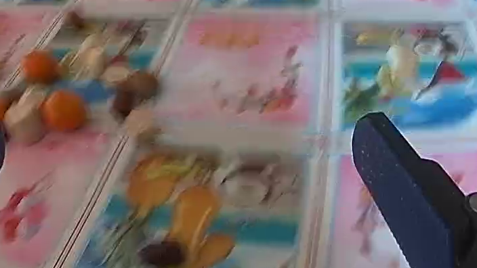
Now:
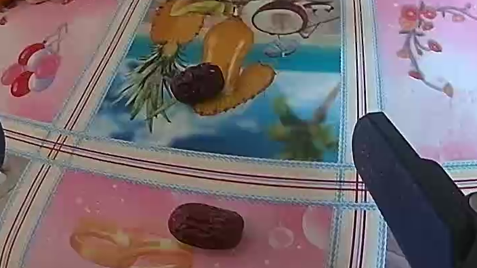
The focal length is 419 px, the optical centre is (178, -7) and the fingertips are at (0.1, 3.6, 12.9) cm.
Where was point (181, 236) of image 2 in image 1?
out of view
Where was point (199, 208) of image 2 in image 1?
out of view
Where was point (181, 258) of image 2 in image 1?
out of view
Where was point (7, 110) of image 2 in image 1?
out of view
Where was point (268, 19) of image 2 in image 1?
[234, 189]
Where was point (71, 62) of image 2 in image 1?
[55, 213]
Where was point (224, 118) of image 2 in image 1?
out of view
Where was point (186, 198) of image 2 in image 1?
out of view
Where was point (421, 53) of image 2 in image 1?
[375, 227]
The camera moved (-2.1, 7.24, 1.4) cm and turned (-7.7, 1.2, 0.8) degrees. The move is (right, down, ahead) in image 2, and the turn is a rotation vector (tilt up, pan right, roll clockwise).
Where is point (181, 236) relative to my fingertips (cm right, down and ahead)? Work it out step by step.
Same point in image 1: out of view, so can't triangulate
Depth: about 13.5 cm
Right of the camera: about 0.1 cm
Down from the camera: about 8.9 cm
From the fingertips = (right, down, depth) - fingertips = (0.1, 8.9, 13.5) - (0.1, 3.6, 12.9) = (0.0, 5.3, 0.6) cm
Between the fingers? no
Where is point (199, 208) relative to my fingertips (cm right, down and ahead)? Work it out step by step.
Same point in image 1: out of view, so can't triangulate
Depth: about 13.9 cm
Right of the camera: about 0.8 cm
Down from the camera: about 7.9 cm
From the fingertips = (right, down, depth) - fingertips = (0.8, 7.9, 13.9) - (0.1, 3.6, 12.9) = (0.7, 4.3, 1.0) cm
Between the fingers? no
